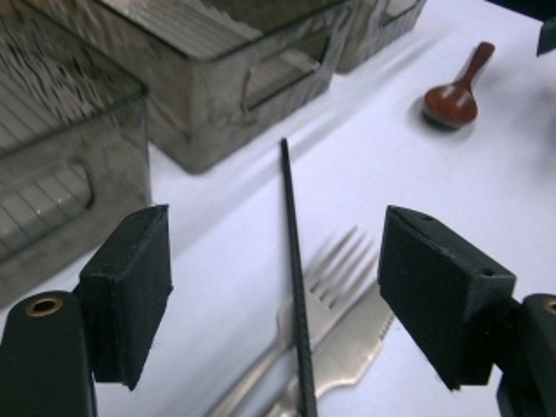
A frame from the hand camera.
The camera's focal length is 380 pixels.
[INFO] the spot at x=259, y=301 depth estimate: 185 mm.
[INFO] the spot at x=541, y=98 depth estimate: 361 mm.
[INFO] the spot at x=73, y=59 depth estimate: 176 mm.
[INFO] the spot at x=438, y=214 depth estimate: 246 mm.
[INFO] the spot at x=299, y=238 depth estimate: 214 mm.
